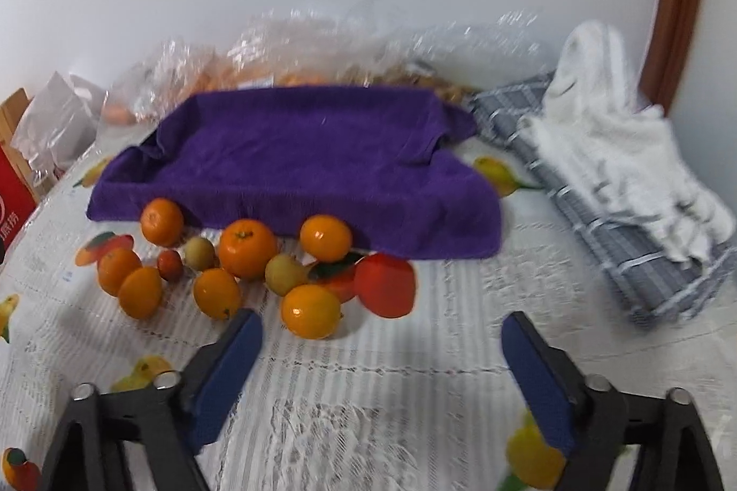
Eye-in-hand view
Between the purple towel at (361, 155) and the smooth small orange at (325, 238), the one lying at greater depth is the purple towel.
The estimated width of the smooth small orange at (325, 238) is 36 mm.
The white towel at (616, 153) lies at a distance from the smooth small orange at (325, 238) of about 248 mm.
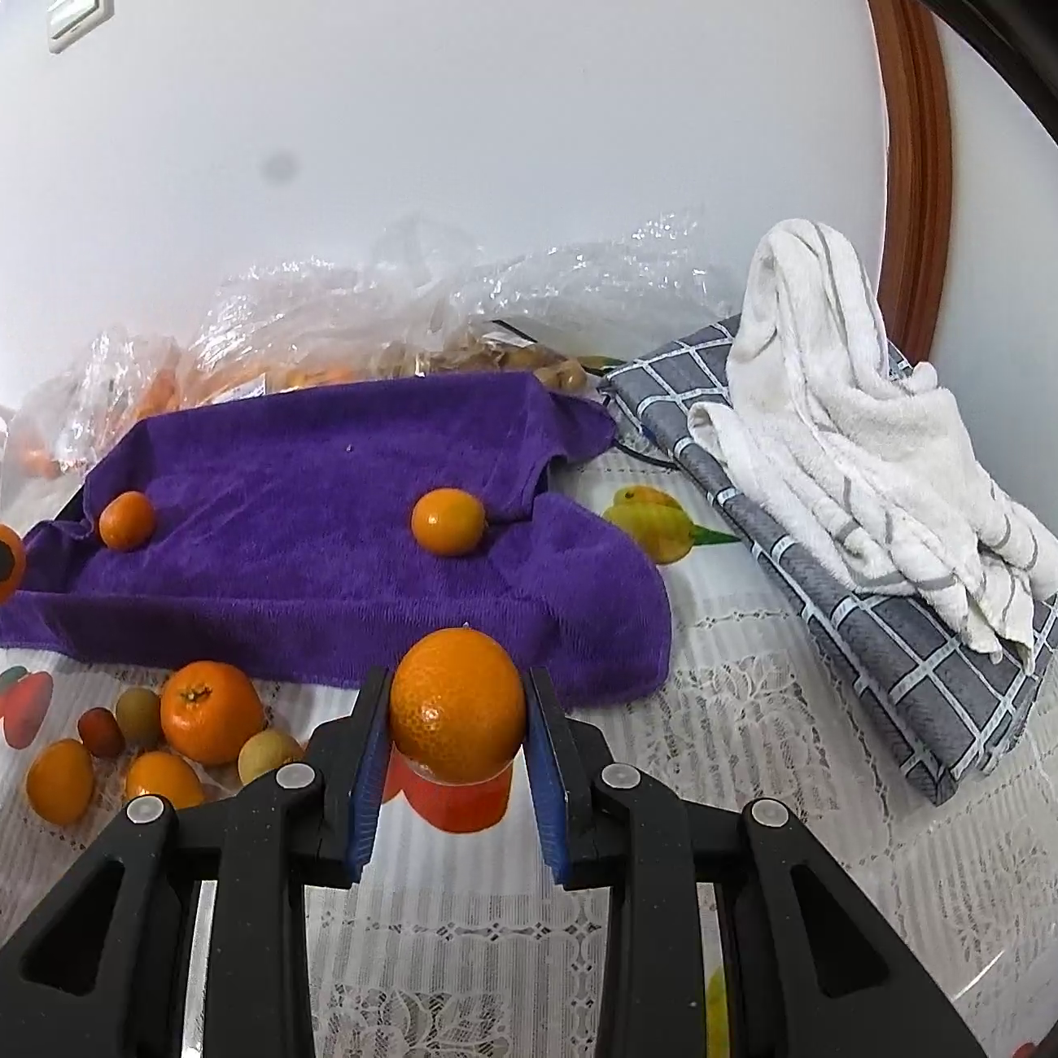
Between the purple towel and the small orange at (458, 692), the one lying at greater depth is the purple towel.
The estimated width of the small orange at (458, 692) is 29 mm.
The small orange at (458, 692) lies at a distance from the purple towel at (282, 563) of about 182 mm.
